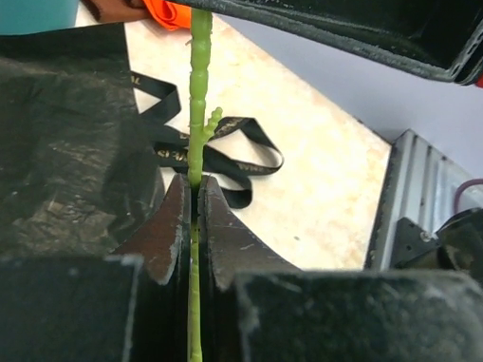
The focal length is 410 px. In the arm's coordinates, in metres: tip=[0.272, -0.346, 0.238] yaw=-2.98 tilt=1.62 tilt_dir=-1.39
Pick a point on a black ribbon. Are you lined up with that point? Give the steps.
Black ribbon: at (168, 139)
Going straight down, the gripper lands at: (89, 352)
Gap right in the image ≈ 0.042 m
Gap up in the image ≈ 0.210 m
Image right, in the arm's axes = (cos(yaw), sin(yaw)) = (cos(-2.98), sin(-2.98)) = (-0.987, -0.161)
Image up, in the arm's axes = (-sin(yaw), cos(yaw)) = (0.161, -0.987)
Move = gap right × image right + gap up × image up = 0.042 × (-0.987, -0.161) + 0.210 × (0.161, -0.987) = (-0.008, -0.214) m
Target = tip + move = (0.272, -0.346) + (-0.008, -0.214) = (0.264, -0.560) m
Length of the move = √((-0.008)² + (-0.214)²) = 0.214 m
Lined up (within 0.02 m)? 0.214 ≥ 0.02, so no
